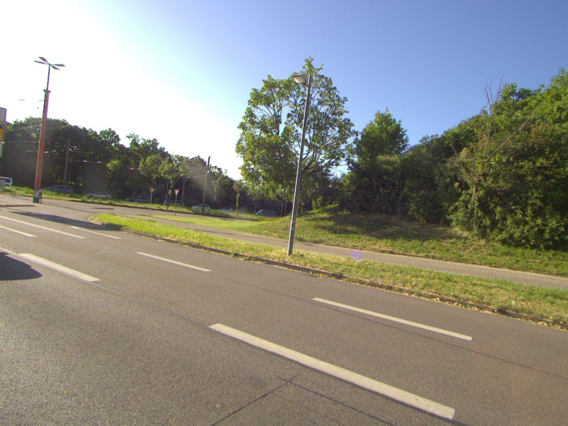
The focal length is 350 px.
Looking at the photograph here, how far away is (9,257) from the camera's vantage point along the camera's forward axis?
751 cm

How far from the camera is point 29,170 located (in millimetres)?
65586

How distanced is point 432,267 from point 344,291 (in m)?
5.70

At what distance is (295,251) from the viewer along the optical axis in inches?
554

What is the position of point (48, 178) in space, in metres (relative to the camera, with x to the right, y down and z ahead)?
(-44.78, -6.28, 66.50)

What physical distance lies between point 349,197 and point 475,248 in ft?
31.0

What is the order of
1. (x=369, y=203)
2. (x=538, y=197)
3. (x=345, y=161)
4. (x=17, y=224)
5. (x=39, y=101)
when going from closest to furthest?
(x=17, y=224) → (x=538, y=197) → (x=369, y=203) → (x=345, y=161) → (x=39, y=101)

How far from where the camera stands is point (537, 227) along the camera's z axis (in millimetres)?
15688

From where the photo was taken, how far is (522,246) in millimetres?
15821

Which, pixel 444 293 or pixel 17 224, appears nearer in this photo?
pixel 444 293

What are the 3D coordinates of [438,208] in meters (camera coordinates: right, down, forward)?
(8.81, -0.26, 20.02)

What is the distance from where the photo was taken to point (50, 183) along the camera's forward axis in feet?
219

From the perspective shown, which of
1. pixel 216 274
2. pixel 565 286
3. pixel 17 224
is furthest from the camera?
pixel 17 224

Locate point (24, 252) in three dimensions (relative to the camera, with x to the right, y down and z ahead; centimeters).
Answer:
(-615, 90, 825)

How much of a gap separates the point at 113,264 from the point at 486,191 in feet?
55.2

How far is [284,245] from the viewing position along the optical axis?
54.3 ft

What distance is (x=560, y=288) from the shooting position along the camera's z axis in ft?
31.7

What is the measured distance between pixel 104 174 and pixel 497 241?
70.2 meters

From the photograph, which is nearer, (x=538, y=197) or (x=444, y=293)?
(x=444, y=293)

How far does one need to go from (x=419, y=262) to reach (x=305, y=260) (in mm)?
5225

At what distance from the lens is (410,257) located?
50.7ft

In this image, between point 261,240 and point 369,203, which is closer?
point 261,240

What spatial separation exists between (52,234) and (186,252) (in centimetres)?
487
